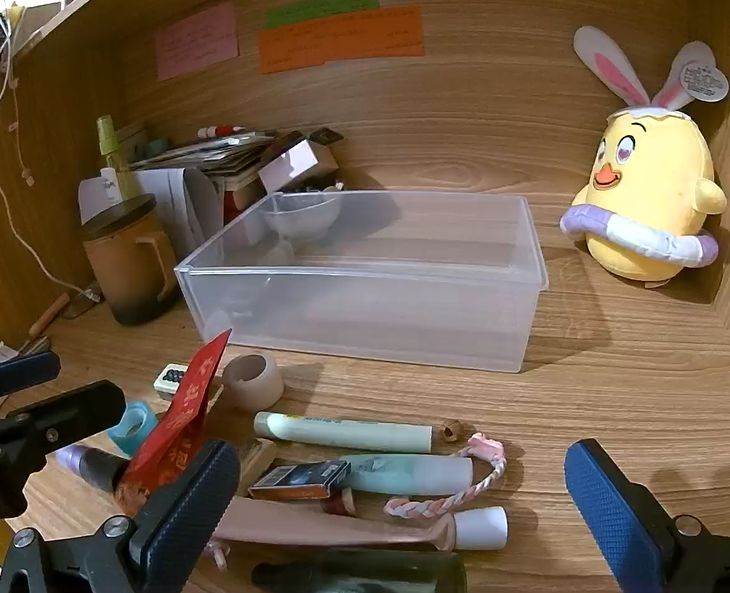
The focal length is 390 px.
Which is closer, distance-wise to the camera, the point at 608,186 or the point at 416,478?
the point at 416,478

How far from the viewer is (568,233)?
0.35 metres

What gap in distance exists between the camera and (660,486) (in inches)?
5.85

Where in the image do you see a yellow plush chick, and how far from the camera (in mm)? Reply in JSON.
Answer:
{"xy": [646, 196], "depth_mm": 254}

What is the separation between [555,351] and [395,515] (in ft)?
0.58

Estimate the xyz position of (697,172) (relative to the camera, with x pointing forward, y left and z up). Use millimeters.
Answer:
(222, -273, 116)

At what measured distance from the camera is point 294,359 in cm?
28.7

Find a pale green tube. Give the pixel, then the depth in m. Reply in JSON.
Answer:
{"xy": [346, 431], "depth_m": 0.207}

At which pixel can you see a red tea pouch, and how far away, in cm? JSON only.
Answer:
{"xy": [183, 415], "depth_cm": 19.6}

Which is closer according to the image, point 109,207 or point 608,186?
point 608,186

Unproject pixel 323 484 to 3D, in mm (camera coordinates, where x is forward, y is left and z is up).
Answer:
(162, 20, -86)

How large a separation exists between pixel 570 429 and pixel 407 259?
9.42 inches

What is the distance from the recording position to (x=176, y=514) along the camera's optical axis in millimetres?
69

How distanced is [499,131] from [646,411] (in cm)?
34.1

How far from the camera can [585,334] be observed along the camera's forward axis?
268mm

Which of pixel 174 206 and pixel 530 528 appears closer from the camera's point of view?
pixel 530 528

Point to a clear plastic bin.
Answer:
(365, 289)

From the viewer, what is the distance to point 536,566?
133 mm

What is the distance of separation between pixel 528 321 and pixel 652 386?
11.3cm

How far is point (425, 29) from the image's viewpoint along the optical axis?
361 millimetres

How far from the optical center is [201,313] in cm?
29.4
